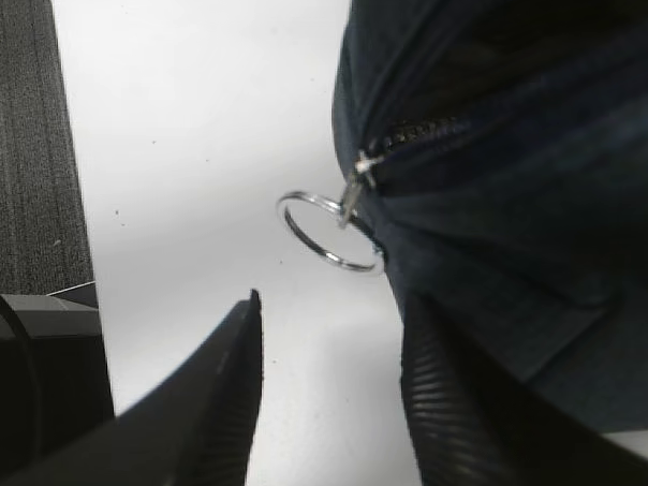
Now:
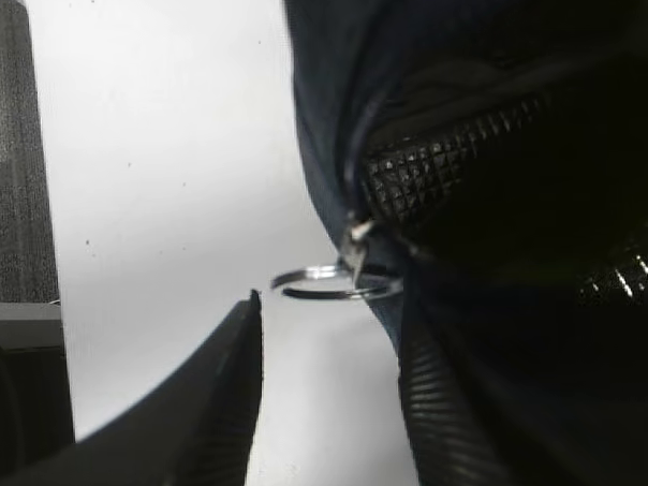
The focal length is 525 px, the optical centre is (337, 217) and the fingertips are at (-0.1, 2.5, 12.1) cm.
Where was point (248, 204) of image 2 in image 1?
[268, 177]
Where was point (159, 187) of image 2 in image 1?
[183, 163]
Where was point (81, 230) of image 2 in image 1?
[112, 203]
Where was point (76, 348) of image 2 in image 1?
[111, 320]
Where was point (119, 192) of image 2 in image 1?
[146, 168]
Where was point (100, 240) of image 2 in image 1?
[129, 213]
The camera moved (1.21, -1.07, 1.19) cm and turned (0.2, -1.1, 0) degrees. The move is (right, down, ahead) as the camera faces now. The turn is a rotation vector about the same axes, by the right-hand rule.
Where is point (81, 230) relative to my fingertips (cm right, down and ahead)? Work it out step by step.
Match in image 1: (112, 203)
Lens distortion: small
With the camera's turn undone = (112, 203) rotated by (-0.2, 1.1, 0) degrees = (124, 205)
Disparity in x = 124 - 81 = 43 px
Pixels from centre = 124 - 337 = -213 px
Depth = (focal length * move right - pixels from centre * move ahead) / disparity = (525 * 1.21 - (-213) * 1.19) / 43 = (635.25 - (-253.47)) / 43 = 888.72 / 43 = 20.7 cm
Right of the camera = (x - centre x) * depth / focal length = (81 - 337) * 20.7 / 525 = -10.1 cm
Down from the camera = (y - centre y) * depth / focal length = (230 - 217) * 20.7 / 525 = 0.5 cm
Offset = (right, down, depth) - fingertips = (-10.1, 0.5, 20.7) - (-0.1, 2.5, 12.1) = (-10.0, -2.0, 8.6) cm
Is that point where the fingertips would close? no
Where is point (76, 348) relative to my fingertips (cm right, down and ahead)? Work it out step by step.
Match in image 1: (111, 320)
Lens distortion: small
With the camera's turn undone = (111, 320) rotated by (-0.2, 1.1, 0) degrees = (123, 321)
Disparity in x = 123 - 76 = 47 px
Pixels from centre = 123 - 337 = -214 px
Depth = (focal length * move right - pixels from centre * move ahead) / disparity = (525 * 1.21 - (-214) * 1.19) / 47 = (635.25 - (-254.66)) / 47 = 889.91 / 47 = 18.9 cm
Right of the camera ~ -9.3 cm
Down from the camera ~ 4.6 cm
Offset = (right, down, depth) - fingertips = (-9.3, 4.6, 18.9) - (-0.1, 2.5, 12.1) = (-9.2, 2.1, 6.8) cm
Is that point where the fingertips would close? no
